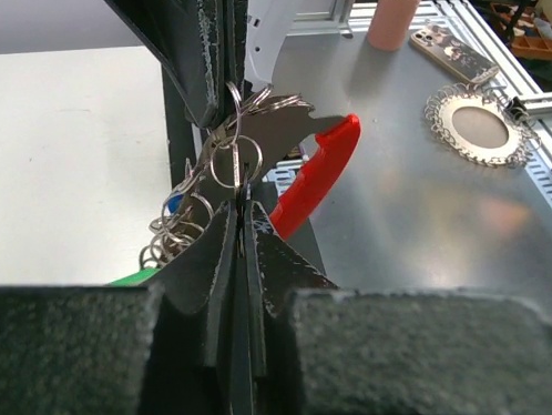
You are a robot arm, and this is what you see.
The Euclidean distance from the gripper fingertips to the red grip seen at [317, 175] is 0.063 metres.
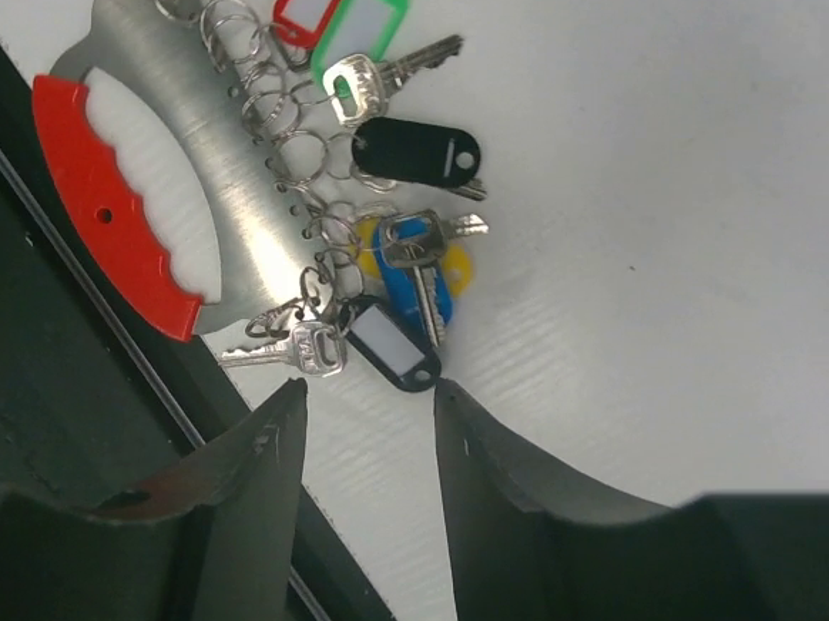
The Euclidean distance from the gripper fingertips to the red grip seen at [103, 205] is 0.147 metres.
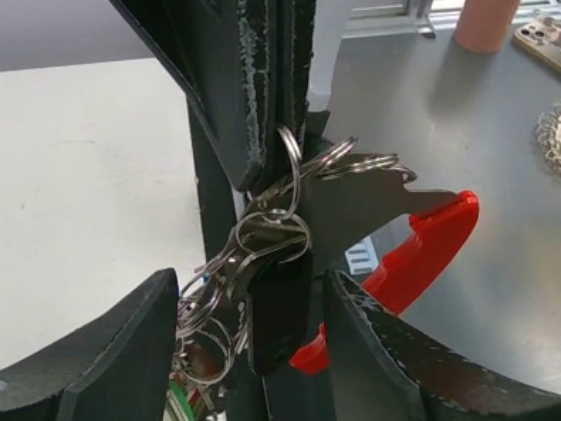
The Euclidean distance from the gripper fingertips to the red grip seen at [408, 272] is 0.065 metres.
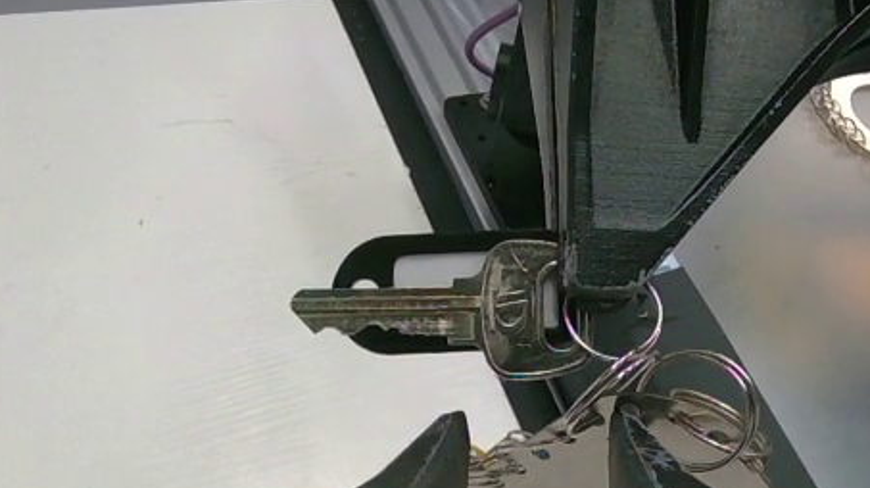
The Euclidean distance from the gripper fingertips to the plain silvery key seen at [490, 312] is 0.030 metres.
